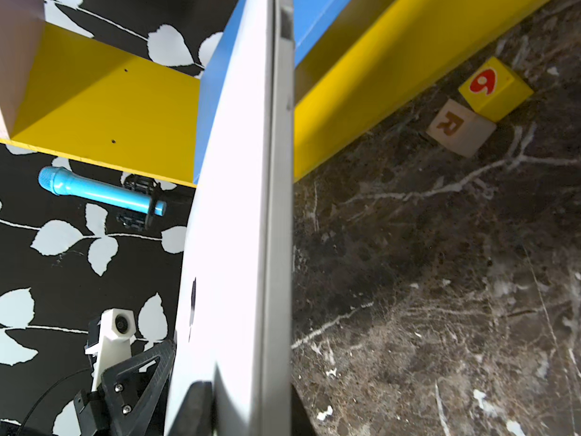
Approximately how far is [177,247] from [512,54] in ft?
2.478

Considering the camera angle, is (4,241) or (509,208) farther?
(4,241)

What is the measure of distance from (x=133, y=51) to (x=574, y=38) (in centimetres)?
65.8

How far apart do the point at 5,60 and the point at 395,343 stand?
19.23 inches

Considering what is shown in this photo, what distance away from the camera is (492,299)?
10.58 inches

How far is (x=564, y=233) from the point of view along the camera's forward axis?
243 mm

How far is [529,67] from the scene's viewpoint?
0.274 metres

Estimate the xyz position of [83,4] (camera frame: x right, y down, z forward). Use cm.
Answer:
(-37.1, -35.8, 50.7)

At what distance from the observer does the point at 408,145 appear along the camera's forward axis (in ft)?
1.154

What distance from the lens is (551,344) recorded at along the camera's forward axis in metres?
0.238

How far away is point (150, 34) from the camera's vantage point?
579mm

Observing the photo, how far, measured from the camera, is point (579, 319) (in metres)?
0.230

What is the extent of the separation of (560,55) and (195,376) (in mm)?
312

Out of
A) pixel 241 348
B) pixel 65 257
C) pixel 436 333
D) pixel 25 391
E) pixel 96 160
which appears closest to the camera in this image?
pixel 241 348

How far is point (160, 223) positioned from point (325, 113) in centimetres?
56.3

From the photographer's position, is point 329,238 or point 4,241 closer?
point 329,238

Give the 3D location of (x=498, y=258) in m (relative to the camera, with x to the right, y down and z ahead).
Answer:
(0.152, 0.028, 0.270)

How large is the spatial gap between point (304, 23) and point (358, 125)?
0.151 meters

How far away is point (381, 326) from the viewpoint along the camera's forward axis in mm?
342

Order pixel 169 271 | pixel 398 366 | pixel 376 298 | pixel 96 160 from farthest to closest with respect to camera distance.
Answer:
1. pixel 169 271
2. pixel 96 160
3. pixel 376 298
4. pixel 398 366

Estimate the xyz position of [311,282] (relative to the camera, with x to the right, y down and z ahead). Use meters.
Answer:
(0.023, 0.080, 0.441)

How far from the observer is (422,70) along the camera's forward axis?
1.113 ft

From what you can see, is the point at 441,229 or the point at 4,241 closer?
the point at 441,229
